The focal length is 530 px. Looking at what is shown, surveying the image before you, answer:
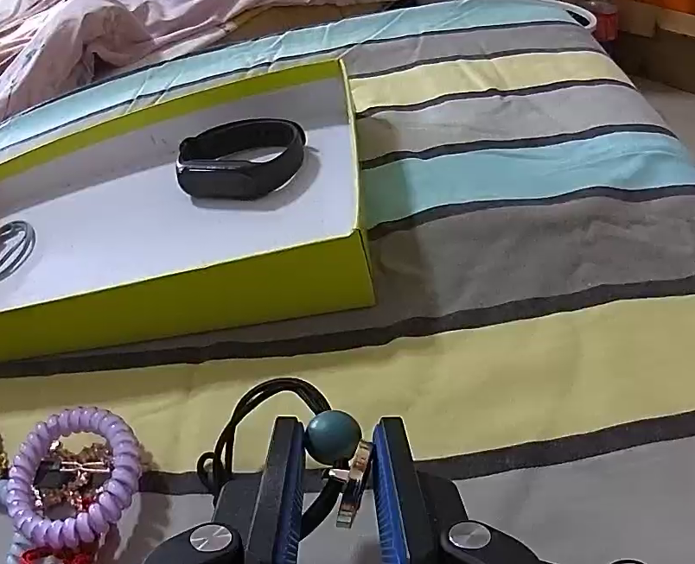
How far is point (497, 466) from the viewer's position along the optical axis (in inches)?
5.49

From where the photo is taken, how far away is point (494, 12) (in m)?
0.357

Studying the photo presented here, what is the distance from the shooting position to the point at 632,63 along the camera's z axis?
1199 millimetres

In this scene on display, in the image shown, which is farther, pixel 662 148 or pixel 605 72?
pixel 605 72

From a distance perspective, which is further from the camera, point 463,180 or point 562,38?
point 562,38

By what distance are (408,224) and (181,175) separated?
11.4cm

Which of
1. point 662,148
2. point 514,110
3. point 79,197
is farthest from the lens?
point 79,197

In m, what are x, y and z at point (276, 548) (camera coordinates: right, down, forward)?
(-0.011, 0.041, 0.074)

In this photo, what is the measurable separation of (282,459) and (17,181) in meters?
0.313

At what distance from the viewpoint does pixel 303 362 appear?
0.587 feet

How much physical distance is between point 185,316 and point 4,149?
1.171 ft

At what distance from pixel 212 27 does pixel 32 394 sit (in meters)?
0.901

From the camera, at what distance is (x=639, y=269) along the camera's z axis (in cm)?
17.2

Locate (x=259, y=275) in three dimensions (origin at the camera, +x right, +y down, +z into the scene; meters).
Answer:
(-0.029, -0.002, 0.173)

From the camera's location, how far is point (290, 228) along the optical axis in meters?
0.225

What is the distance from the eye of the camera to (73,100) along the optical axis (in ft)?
1.399

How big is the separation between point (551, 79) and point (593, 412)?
0.209 meters

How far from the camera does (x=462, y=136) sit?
251mm

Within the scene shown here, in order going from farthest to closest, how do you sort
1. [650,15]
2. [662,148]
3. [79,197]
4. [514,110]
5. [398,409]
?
[650,15]
[79,197]
[514,110]
[662,148]
[398,409]

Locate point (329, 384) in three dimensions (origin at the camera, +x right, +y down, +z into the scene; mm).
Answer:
(-6, 33, 171)

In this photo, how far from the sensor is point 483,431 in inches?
5.83

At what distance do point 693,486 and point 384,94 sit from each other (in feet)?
0.844

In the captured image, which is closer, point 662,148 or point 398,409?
point 398,409
